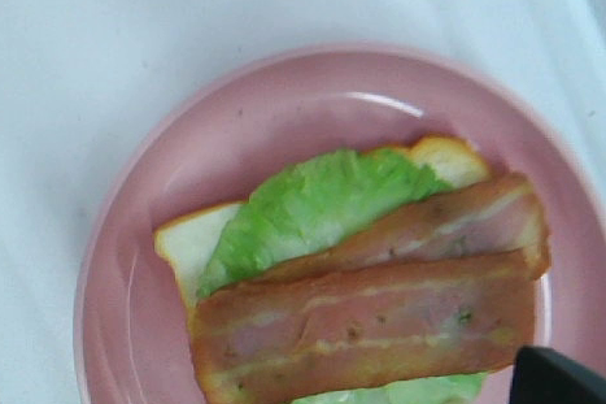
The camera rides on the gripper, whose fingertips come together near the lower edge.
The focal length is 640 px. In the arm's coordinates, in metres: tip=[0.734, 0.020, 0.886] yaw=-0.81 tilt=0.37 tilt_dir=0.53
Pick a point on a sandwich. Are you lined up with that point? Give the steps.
Sandwich: pixel (354, 298)
Spot straight below the gripper: (216, 313)
Offset right in the picture ≈ 0.051 m
Offset up in the picture ≈ 0.006 m
Picture right, in the arm's axes = (cos(yaw), sin(yaw)) = (cos(-0.81), sin(-0.81)) = (0.689, -0.724)
Picture up, in the arm's axes = (-sin(yaw), cos(yaw)) = (0.724, 0.689)
Move = offset right × picture right + offset up × picture up = 0.051 × (0.689, -0.724) + 0.006 × (0.724, 0.689) = (0.039, -0.033) m
Target = tip + move = (0.734, 0.020) + (0.039, -0.033) = (0.773, -0.013) m
Distance to move = √(0.039² + (-0.033)²) = 0.051 m
Lined up (within 0.02 m)? 0.051 ≥ 0.02, so no
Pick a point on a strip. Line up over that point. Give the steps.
Strip: pixel (274, 343)
Spot straight below the gripper: (216, 313)
Offset right in the picture ≈ 0.021 m
Offset up in the picture ≈ -0.011 m
Picture right, in the arm's axes = (cos(yaw), sin(yaw)) = (cos(-0.81), sin(-0.81)) = (0.689, -0.724)
Picture up, in the arm's axes = (-sin(yaw), cos(yaw)) = (0.724, 0.689)
Move = offset right × picture right + offset up × picture up = 0.021 × (0.689, -0.724) + (-0.011) × (0.724, 0.689) = (0.007, -0.023) m
Target = tip + move = (0.734, 0.020) + (0.007, -0.023) = (0.741, -0.003) m
Distance to move = √(0.007² + (-0.023)²) = 0.024 m
Lined up to begin with (within 0.02 m)? 0.024 ≥ 0.02, so no
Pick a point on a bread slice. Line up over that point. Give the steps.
Bread slice: pixel (184, 242)
Spot straight below the gripper: (216, 313)
Offset right in the picture ≈ -0.012 m
Offset up in the picture ≈ 0.025 m
Picture right, in the arm's axes = (cos(yaw), sin(yaw)) = (cos(-0.81), sin(-0.81)) = (0.689, -0.724)
Picture up, in the arm's axes = (-sin(yaw), cos(yaw)) = (0.724, 0.689)
Move = offset right × picture right + offset up × picture up = -0.012 × (0.689, -0.724) + 0.025 × (0.724, 0.689) = (0.010, 0.026) m
Target = tip + move = (0.734, 0.020) + (0.010, 0.026) = (0.744, 0.046) m
Distance to move = √(0.010² + 0.026²) = 0.028 m
Lined up to begin with (within 0.02 m)? 0.028 ≥ 0.02, so no
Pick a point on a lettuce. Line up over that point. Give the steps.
Lettuce: pixel (328, 196)
Spot straight below the gripper: (216, 313)
Offset right in the picture ≈ 0.041 m
Offset up in the picture ≈ 0.043 m
Picture right, in the arm's axes = (cos(yaw), sin(yaw)) = (cos(-0.81), sin(-0.81)) = (0.689, -0.724)
Picture up, in the arm's axes = (-sin(yaw), cos(yaw)) = (0.724, 0.689)
Move = offset right × picture right + offset up × picture up = 0.041 × (0.689, -0.724) + 0.043 × (0.724, 0.689) = (0.059, 0.000) m
Target = tip + move = (0.734, 0.020) + (0.059, 0.000) = (0.793, 0.020) m
Distance to move = √(0.059² + 0.000²) = 0.059 m
Lined up to begin with (within 0.02 m)? 0.059 ≥ 0.02, so no
